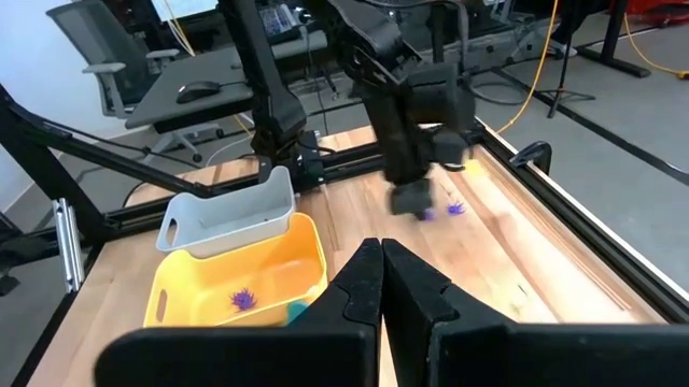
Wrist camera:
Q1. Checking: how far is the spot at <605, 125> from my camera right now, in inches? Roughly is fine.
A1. 82 inches.

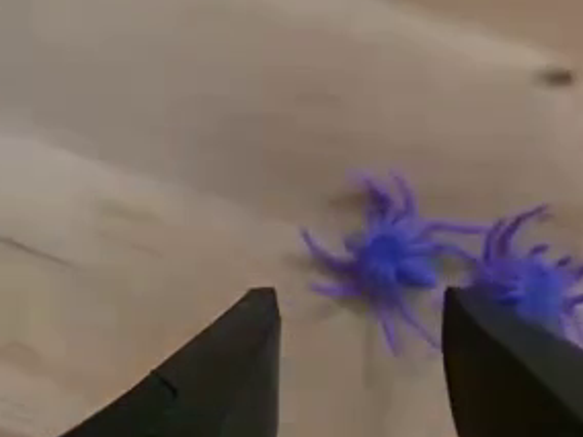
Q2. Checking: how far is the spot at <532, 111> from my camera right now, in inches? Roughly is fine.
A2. 5 inches.

